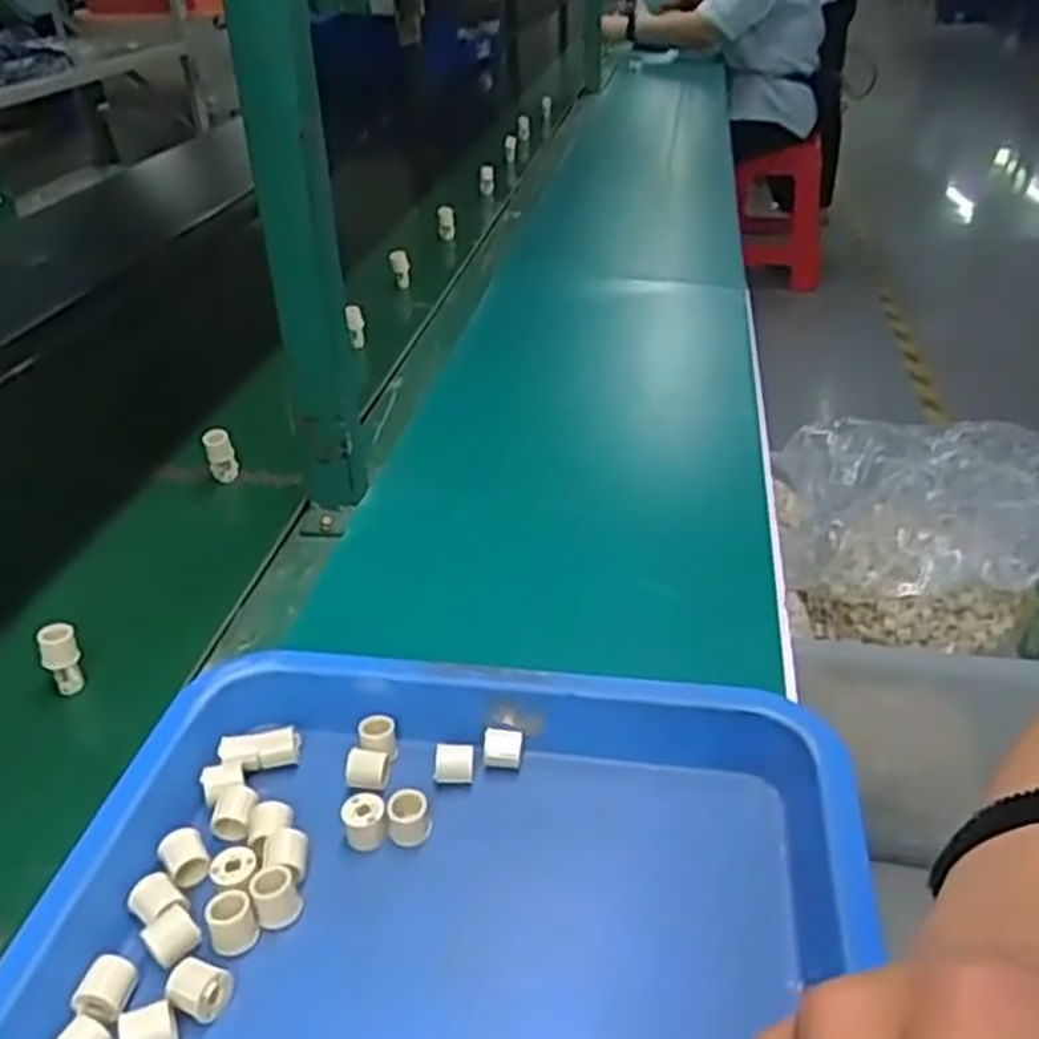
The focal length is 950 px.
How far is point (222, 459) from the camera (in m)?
0.759
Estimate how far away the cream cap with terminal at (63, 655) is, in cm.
56.2
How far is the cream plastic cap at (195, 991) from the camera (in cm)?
38.6
